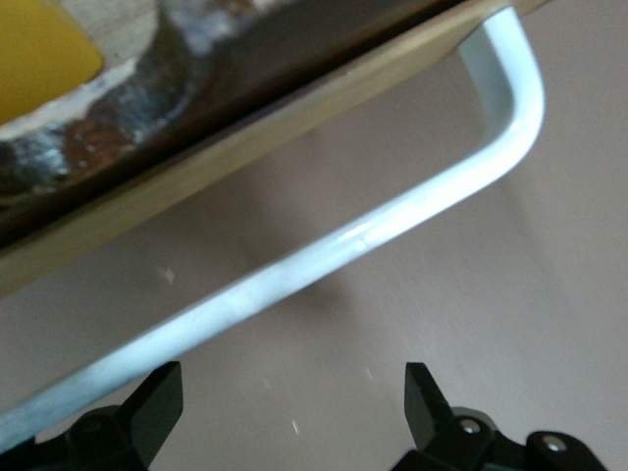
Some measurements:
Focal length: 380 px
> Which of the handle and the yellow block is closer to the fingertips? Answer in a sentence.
The handle, it's closer.
